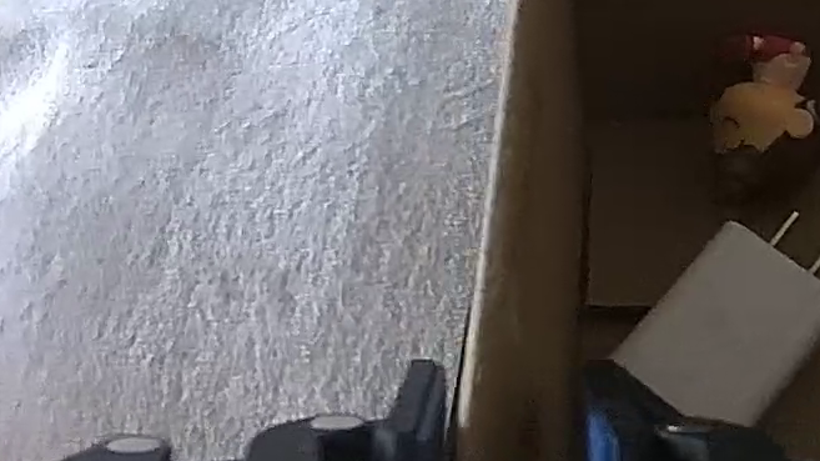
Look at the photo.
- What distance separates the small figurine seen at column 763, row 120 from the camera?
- 8.8 inches
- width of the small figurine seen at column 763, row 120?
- 1.1 inches
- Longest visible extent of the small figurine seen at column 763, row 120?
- 1.6 inches
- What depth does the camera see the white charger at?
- 7.9 inches
